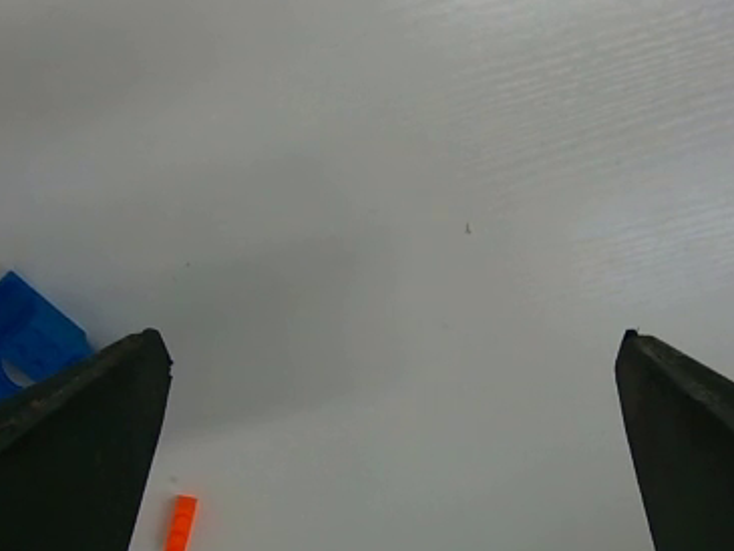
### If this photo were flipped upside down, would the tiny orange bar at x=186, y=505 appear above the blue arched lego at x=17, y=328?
Yes

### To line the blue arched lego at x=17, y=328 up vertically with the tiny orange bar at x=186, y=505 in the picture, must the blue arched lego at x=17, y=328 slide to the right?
Yes

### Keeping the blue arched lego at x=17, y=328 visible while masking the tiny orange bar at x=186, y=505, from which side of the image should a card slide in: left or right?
Right

